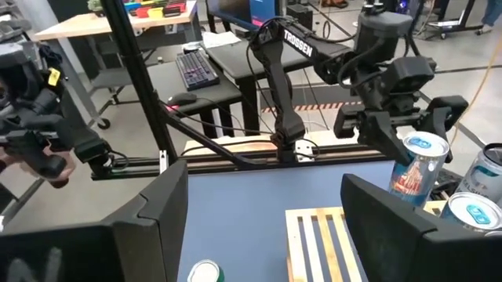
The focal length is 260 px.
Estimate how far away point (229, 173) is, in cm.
79.4
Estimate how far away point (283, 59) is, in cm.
116.1
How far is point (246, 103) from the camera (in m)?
1.155
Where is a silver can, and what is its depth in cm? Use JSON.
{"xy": [481, 181], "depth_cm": 33.4}
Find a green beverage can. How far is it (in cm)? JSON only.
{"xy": [205, 271], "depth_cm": 43.2}
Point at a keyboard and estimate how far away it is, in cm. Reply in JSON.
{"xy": [199, 75], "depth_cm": 119.0}
